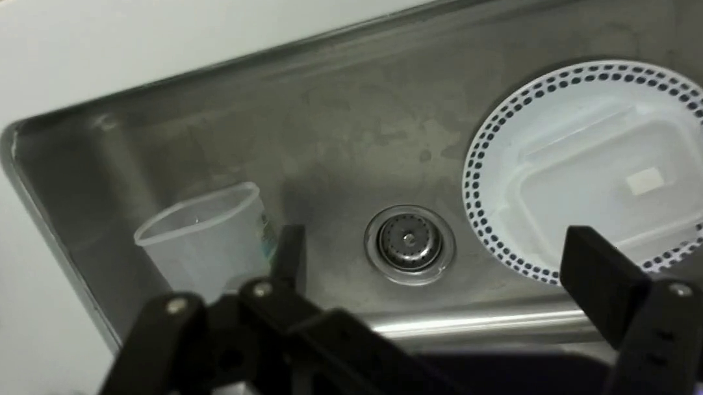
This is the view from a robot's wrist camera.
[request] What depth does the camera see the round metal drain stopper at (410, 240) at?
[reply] 23.6 inches.
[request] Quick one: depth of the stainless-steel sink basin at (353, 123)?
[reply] 21.3 inches.
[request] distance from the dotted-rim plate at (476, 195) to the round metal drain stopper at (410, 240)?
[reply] 4.0 inches.
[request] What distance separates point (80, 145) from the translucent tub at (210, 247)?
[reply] 7.4 inches.
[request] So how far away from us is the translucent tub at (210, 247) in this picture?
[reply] 20.6 inches.
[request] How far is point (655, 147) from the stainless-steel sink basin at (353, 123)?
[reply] 12.3 inches.
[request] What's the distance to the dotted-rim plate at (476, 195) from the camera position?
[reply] 21.6 inches.
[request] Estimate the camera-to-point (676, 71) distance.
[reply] 18.0 inches.
